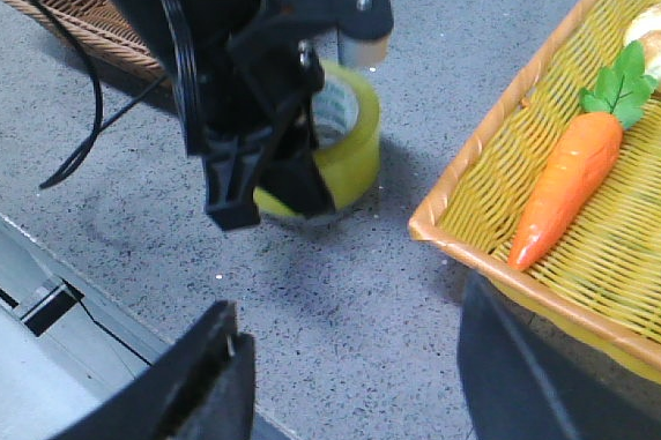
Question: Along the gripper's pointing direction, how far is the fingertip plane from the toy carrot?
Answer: Approximately 25.7 cm

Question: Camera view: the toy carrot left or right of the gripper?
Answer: Right

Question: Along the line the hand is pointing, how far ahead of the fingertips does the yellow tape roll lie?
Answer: Approximately 26.6 cm

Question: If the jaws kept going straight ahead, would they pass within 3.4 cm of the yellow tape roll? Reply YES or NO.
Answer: YES

